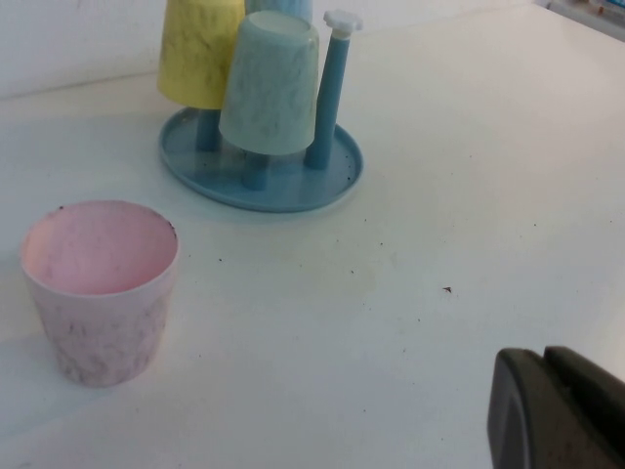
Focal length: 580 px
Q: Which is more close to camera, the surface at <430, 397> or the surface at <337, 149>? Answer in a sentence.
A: Between the surface at <430, 397> and the surface at <337, 149>, the one that comes first in depth is the surface at <430, 397>.
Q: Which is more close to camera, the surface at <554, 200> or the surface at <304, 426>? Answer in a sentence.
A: Between the surface at <554, 200> and the surface at <304, 426>, the one that comes first in depth is the surface at <304, 426>.
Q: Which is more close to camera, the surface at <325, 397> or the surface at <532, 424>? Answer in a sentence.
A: Between the surface at <325, 397> and the surface at <532, 424>, the one that comes first in depth is the surface at <532, 424>.
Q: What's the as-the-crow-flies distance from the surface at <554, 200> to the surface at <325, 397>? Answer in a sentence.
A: From the surface at <554, 200> to the surface at <325, 397> it is 321 mm.
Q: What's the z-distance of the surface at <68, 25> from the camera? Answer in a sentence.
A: The estimated depth of the surface at <68, 25> from the camera is 526 mm.
